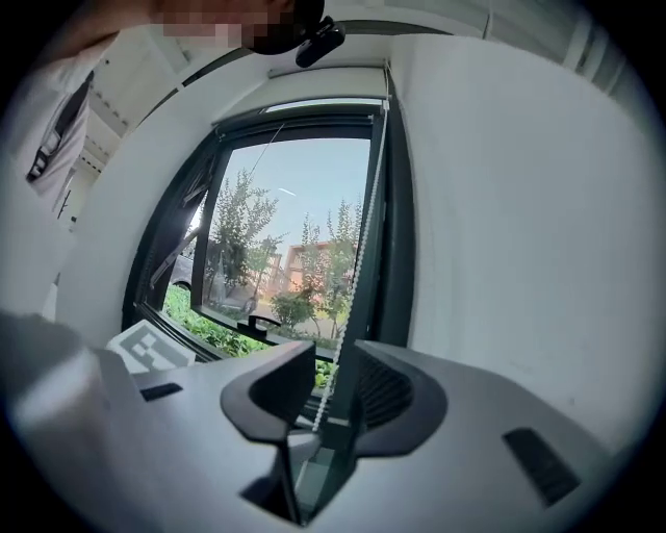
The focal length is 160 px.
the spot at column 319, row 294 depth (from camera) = 465 millimetres
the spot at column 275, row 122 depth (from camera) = 442 millimetres
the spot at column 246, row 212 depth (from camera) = 535 millimetres
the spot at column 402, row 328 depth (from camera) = 182 millimetres
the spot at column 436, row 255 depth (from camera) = 149 millimetres
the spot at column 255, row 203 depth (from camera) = 532 millimetres
